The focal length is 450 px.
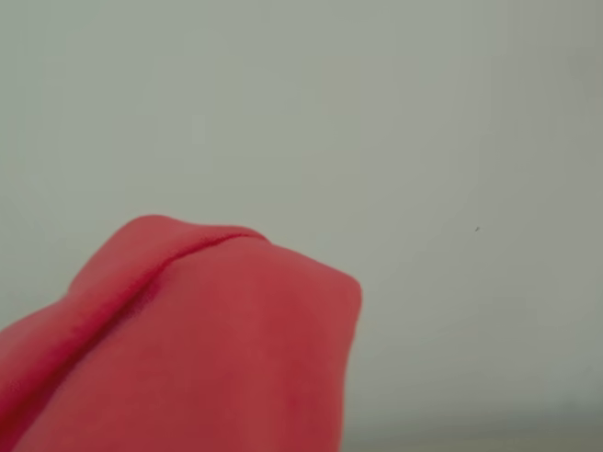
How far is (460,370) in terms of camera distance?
1.908 ft

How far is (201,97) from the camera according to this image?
36.6 centimetres

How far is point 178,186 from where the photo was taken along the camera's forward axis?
379 millimetres

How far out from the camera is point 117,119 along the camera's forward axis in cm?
34.5

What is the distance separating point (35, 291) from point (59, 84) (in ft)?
0.57

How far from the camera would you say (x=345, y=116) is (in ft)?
1.38

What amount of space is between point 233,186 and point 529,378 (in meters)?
0.50

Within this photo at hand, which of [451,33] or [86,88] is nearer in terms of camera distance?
[86,88]

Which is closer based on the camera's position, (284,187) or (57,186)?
(57,186)

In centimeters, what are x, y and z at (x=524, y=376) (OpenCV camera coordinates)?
(29.7, 20.3, 63.1)

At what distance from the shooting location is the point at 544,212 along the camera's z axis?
0.55 meters

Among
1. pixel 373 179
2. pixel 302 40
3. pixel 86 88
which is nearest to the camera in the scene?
pixel 86 88

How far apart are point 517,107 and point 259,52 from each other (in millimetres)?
283

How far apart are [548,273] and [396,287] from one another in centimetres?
21.6

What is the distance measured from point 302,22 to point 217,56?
0.257 ft

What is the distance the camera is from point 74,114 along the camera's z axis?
33.1cm

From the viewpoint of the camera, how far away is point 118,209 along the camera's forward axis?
364 mm

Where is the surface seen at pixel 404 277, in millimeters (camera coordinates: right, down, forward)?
(109, 57, 503)

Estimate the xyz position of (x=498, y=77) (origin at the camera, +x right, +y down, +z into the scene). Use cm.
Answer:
(19.2, -14.6, 47.4)

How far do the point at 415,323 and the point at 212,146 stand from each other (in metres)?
0.31

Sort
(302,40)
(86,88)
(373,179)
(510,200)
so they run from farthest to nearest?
(510,200)
(373,179)
(302,40)
(86,88)

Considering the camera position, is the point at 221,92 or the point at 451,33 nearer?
the point at 221,92

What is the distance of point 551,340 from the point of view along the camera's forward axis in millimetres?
629
